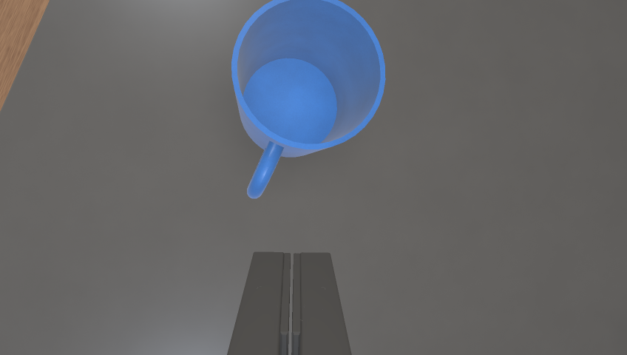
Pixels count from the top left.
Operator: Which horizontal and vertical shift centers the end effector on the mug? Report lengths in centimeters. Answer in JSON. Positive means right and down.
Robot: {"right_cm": 0.8, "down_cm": -1.7}
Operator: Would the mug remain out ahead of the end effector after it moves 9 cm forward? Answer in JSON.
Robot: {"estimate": true}
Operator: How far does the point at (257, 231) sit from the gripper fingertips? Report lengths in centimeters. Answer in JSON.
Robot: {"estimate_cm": 20.3}
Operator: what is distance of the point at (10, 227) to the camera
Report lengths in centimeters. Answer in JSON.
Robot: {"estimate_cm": 28.9}
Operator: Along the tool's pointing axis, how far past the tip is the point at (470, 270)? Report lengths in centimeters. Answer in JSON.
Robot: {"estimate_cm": 17.9}
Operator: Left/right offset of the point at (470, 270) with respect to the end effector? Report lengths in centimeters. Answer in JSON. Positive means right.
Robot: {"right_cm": 15.7}
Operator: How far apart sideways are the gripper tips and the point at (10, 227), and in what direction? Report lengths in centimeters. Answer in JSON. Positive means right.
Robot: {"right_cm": -21.7}
